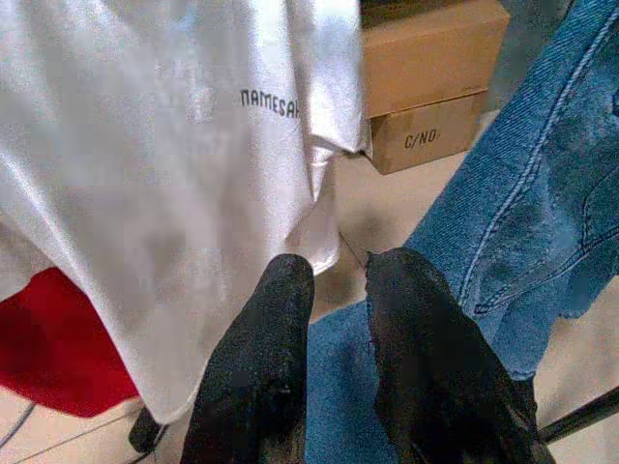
the depth at pixel 214,373? The depth is 6.3 cm.
Is pixel 56,431 in excess of 40 cm from the lens? True or false? True
How far back from the lens is pixel 70,441? 68.7 cm from the camera.
From this vantage point, how far off is pixel 72,444? Approximately 68.3 cm.
